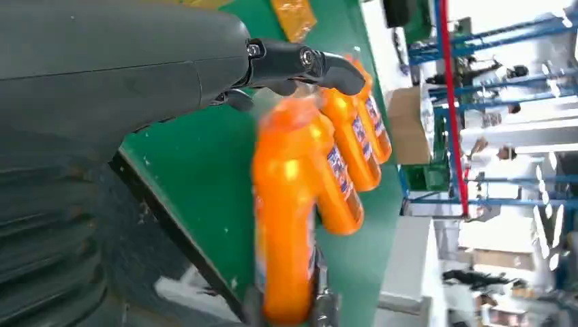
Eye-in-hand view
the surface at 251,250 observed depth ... 40.4 centimetres.
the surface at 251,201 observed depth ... 40.5 centimetres.
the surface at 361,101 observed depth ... 59.1 centimetres.
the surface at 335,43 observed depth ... 64.0 centimetres.
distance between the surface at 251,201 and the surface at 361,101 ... 32.5 centimetres.
